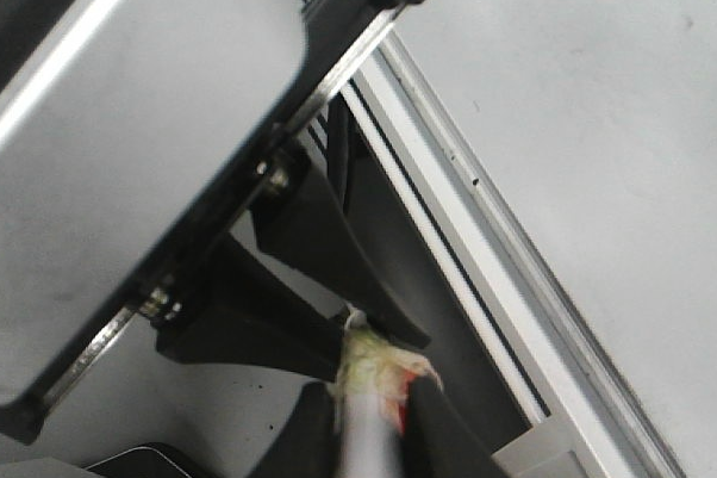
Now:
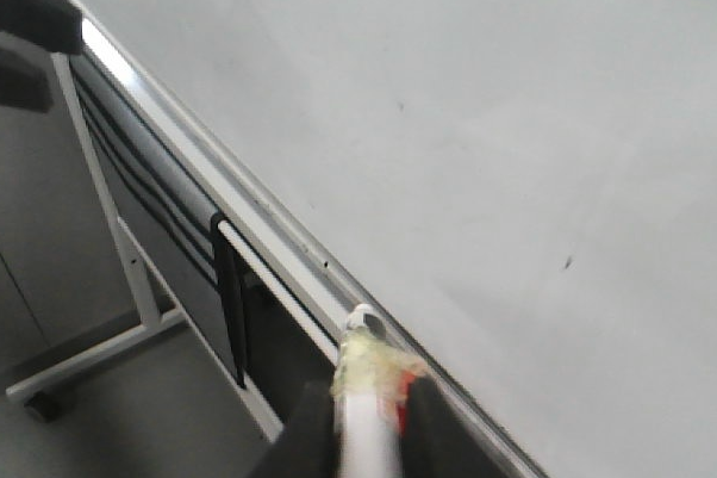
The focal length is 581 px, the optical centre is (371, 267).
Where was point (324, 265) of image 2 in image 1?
[473, 182]
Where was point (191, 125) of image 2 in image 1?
out of view
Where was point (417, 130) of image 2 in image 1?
[705, 57]
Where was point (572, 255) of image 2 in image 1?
out of view
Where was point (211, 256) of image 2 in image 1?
[324, 120]
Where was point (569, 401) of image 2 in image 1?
out of view
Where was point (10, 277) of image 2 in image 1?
hidden
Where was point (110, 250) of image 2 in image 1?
hidden
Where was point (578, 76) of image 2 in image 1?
out of view
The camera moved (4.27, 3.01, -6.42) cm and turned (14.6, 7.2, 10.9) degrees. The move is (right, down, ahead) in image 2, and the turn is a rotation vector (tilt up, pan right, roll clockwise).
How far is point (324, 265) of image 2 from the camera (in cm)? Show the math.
In image 1: (473, 182)
Lens distortion: small
Corrected for the turn = (473, 182) rotated by (-14.6, -7.2, -10.9) degrees = (395, 320)
Disparity in x = 395 - 324 = 71 px
Pixels from centre = 395 - 371 = 24 px
Depth = (focal length * move right - pixels from centre * move ahead) / disparity = (581 * 4.27 - 24 * (-6.42)) / 71 = (2480.87 - (-154.08)) / 71 = 2634.95 / 71 = 37.1 cm
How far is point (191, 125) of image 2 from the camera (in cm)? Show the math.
In image 1: out of view, so can't triangulate
Depth ≈ 46.8 cm
